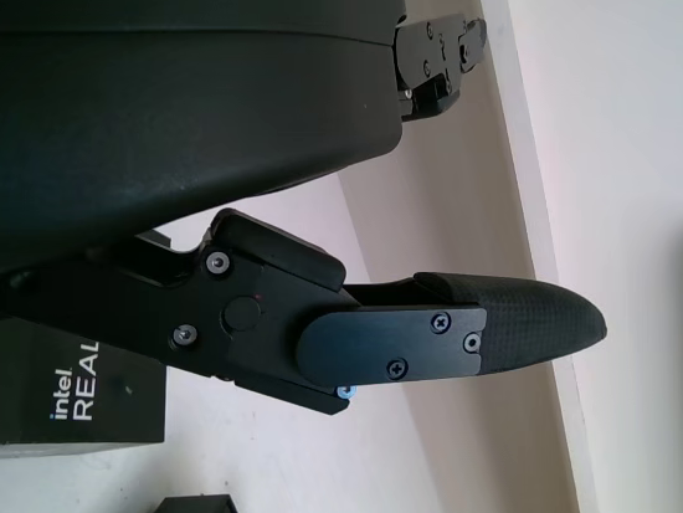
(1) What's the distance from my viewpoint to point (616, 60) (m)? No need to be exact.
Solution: Approximately 0.41 m
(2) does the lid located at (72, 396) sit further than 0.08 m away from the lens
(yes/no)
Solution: Yes
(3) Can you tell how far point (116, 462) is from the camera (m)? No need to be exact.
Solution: Approximately 0.20 m
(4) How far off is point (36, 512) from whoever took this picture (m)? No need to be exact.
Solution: Approximately 0.17 m
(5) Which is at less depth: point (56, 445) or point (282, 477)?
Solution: Point (56, 445)
